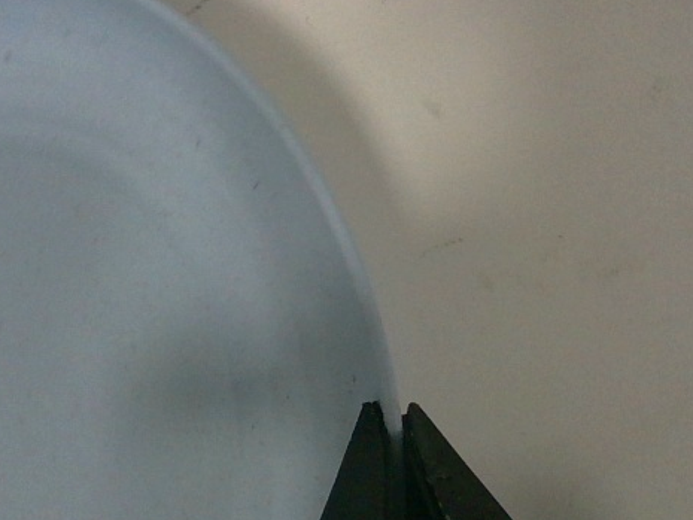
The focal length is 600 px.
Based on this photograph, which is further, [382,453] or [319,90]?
[319,90]

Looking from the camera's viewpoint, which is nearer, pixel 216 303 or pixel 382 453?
pixel 382 453

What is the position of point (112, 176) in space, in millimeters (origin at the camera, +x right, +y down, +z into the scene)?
(-53, -19, 131)

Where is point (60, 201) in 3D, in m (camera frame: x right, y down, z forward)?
(-0.066, -0.013, 0.133)

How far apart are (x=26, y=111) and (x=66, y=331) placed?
2.10 inches

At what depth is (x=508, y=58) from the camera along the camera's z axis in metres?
0.130

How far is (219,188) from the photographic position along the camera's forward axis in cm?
12.4

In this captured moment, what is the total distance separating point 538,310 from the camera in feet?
0.400

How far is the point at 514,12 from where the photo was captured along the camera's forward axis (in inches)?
5.18

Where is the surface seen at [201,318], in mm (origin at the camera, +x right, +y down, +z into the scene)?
(-30, 12, 123)

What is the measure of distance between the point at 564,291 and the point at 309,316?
52mm

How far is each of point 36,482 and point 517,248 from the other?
0.377ft

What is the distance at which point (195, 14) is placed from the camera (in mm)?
142

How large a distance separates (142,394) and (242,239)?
39 mm

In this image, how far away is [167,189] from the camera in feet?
0.419

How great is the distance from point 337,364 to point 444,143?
5.3 cm

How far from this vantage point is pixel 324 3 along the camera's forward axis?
13.9cm

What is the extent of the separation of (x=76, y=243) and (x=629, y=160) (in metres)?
0.119

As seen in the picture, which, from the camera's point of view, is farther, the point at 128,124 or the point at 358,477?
the point at 128,124

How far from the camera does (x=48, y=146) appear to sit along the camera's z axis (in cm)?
13.5

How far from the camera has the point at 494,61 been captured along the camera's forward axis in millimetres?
131
